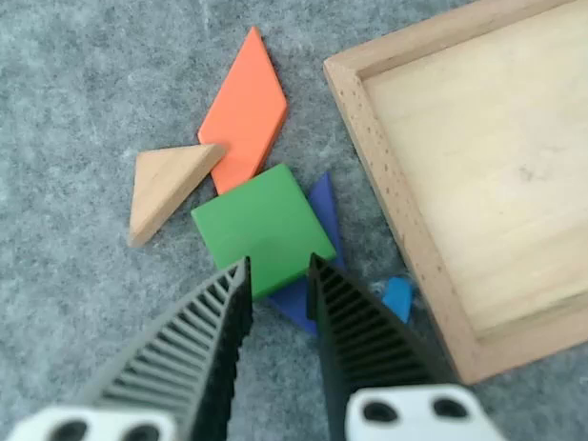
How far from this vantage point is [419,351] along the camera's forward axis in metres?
0.089

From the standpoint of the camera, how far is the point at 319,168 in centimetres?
15.8

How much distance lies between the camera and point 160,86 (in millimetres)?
169

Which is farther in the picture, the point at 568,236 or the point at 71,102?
the point at 71,102

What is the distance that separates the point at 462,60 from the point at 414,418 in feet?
0.446

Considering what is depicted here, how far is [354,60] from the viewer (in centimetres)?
15.8

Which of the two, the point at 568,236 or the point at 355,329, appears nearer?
the point at 355,329

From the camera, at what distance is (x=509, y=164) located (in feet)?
0.500

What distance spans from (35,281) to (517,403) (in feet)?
0.557

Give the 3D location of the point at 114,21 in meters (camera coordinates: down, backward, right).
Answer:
(-0.082, -0.177, -0.074)

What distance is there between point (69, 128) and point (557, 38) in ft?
0.621

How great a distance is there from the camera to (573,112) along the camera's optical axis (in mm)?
155

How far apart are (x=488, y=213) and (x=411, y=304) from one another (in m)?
0.043

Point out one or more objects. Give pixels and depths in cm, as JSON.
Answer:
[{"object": "dark blue triangle", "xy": [323, 203], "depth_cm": 14.7}, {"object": "green square", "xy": [261, 226], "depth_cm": 13.7}, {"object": "plain wooden triangle", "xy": [169, 184], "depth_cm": 15.3}, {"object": "orange parallelogram", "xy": [247, 111], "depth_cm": 15.7}]

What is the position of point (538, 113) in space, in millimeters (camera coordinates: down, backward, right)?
(-39, -156, 89)

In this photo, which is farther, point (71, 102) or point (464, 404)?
point (71, 102)

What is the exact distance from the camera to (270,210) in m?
0.138

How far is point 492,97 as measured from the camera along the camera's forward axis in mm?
158
